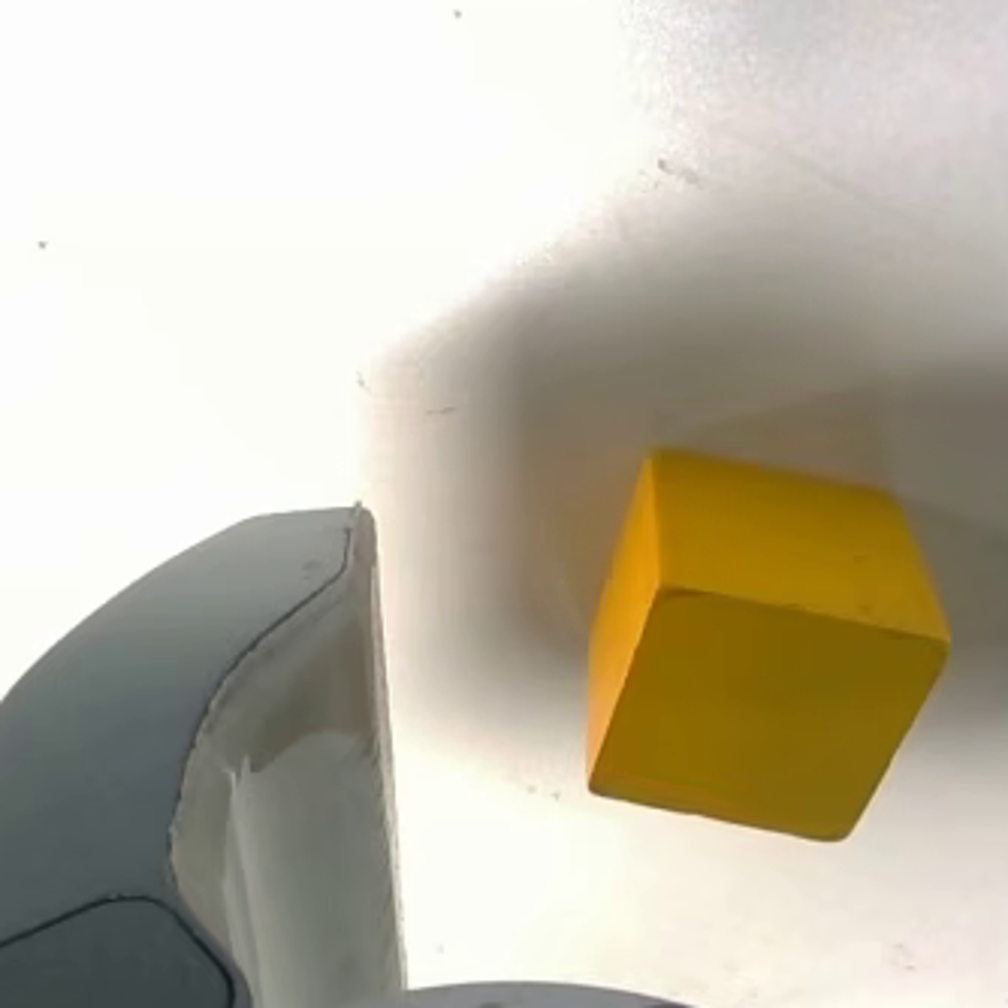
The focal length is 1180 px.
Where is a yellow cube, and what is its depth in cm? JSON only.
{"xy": [771, 629], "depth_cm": 15.8}
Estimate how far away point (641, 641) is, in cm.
16.2
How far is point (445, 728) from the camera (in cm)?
22.9
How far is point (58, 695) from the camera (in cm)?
9.4
